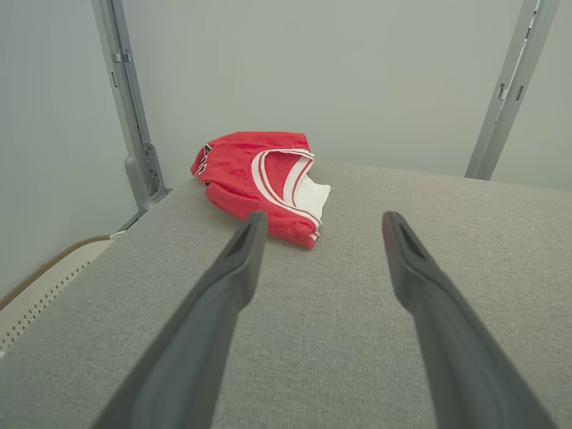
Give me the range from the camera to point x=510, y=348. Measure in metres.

That's 0.225 m.

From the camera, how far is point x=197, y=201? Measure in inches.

16.8 in from the camera.

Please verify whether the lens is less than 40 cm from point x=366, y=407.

Yes

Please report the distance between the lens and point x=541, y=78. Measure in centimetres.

Its depth is about 61.4 cm.

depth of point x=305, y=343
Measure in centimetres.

Somewhere near 24.1 cm.

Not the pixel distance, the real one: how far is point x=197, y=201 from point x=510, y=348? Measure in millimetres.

About 395 mm.

